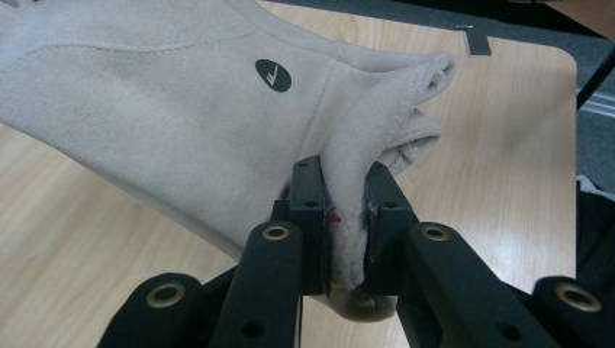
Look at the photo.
closer to viewer the glove at (158, 123) vs pixel (562, 151)	the glove at (158, 123)
depth to pixel (451, 157)	28.2 cm
est. distance the glove at (158, 123) to pixel (562, 151)	32.1 cm
lens-to-pixel (36, 329) distance	24.1 cm
sensor-to-pixel (380, 244) distance	7.9 cm
farthest of pixel (285, 158) and pixel (414, 255)	pixel (285, 158)
Euclidean distance pixel (414, 255) to pixel (36, 329)	30.6 cm
pixel (476, 109) z-depth	30.6 cm
